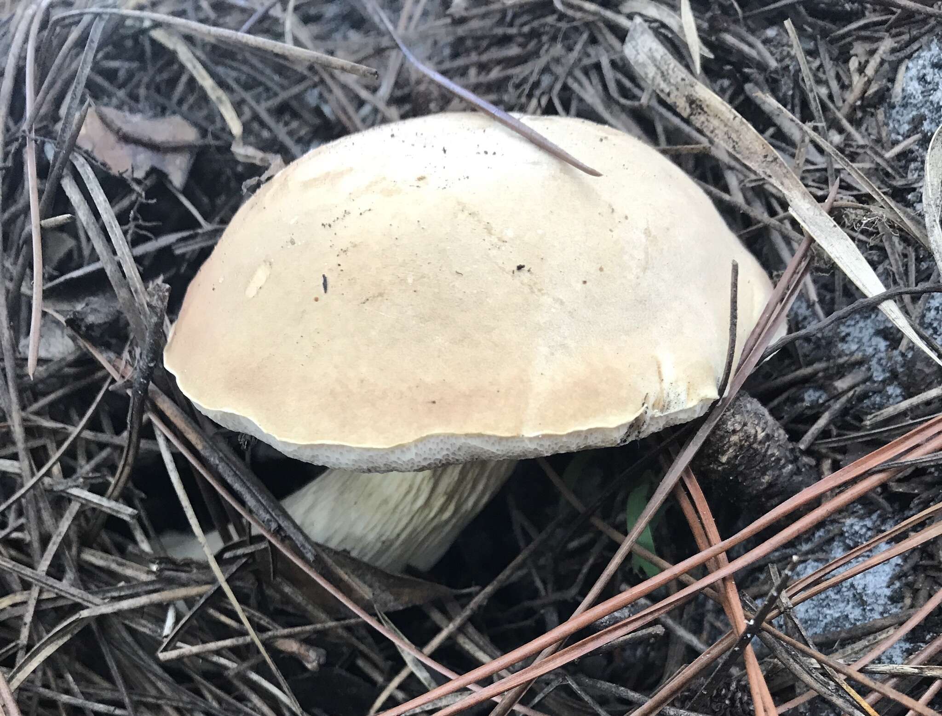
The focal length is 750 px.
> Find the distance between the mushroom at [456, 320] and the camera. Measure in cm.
10.5 centimeters
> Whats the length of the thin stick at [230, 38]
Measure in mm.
69 millimeters
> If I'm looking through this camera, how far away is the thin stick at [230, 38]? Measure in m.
0.157 meters
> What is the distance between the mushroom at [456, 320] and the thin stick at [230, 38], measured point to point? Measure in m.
0.094 meters
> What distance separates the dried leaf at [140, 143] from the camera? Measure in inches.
6.3 inches
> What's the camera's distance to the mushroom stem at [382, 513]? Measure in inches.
5.6 inches
